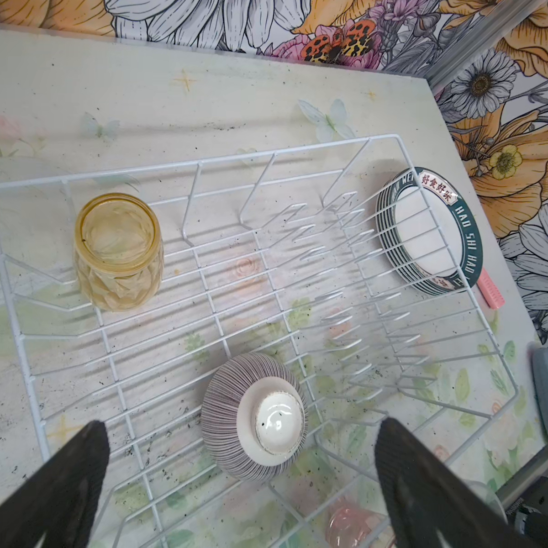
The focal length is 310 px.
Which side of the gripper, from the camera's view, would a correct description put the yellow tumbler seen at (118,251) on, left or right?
left

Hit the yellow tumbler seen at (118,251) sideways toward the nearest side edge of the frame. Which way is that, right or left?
left

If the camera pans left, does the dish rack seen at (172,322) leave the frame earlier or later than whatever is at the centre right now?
later

